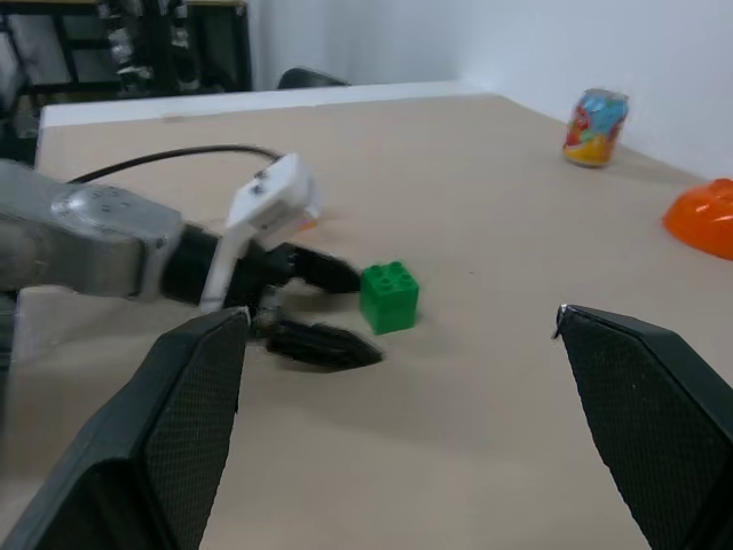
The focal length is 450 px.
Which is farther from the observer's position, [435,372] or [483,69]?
[483,69]

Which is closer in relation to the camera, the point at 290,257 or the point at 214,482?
the point at 214,482

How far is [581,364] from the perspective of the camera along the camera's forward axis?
92mm

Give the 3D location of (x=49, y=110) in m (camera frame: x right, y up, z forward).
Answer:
(-0.475, 0.251, 0.683)

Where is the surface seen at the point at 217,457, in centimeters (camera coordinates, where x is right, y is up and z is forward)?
(-2.6, -3.3, 8.1)

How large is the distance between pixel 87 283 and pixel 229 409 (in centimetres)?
19.5

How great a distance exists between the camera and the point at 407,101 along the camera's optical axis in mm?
795

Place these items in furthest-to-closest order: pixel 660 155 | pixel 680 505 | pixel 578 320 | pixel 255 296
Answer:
pixel 660 155 → pixel 255 296 → pixel 578 320 → pixel 680 505

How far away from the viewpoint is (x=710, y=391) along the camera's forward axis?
6.4cm

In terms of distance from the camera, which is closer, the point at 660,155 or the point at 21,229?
the point at 21,229

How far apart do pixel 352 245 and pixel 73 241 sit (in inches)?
8.41

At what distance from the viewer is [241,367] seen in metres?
0.095

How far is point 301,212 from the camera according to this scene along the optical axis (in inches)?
9.35

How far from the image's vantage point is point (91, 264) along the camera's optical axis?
0.771ft

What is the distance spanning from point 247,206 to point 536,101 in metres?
0.703

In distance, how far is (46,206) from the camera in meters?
0.226

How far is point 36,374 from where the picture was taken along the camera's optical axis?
0.264 metres

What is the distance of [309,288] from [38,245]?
17.3 cm

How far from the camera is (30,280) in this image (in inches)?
9.06

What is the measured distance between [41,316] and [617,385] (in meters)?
0.345

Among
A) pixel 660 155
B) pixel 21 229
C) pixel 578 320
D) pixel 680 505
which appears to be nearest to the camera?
pixel 680 505

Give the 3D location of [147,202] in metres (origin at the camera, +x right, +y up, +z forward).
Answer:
(-0.125, 0.042, 0.262)

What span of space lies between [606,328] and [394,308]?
21.9 cm
